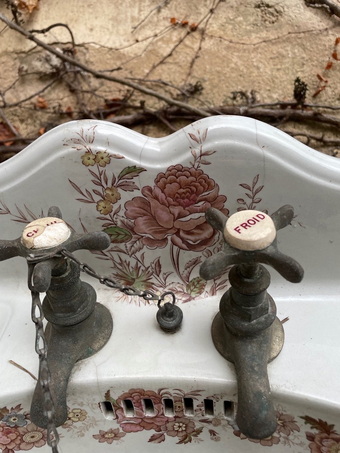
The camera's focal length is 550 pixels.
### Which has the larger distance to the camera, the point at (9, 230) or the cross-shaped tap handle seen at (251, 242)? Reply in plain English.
Farther: the point at (9, 230)

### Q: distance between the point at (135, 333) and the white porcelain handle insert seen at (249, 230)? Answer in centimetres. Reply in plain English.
Roughly 14.3 cm.

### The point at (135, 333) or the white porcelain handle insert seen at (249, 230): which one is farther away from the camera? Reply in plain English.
The point at (135, 333) is the farther one.

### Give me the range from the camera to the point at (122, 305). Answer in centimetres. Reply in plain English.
About 42.5 cm from the camera.

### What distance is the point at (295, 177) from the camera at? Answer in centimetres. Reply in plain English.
The depth is 36.2 cm.

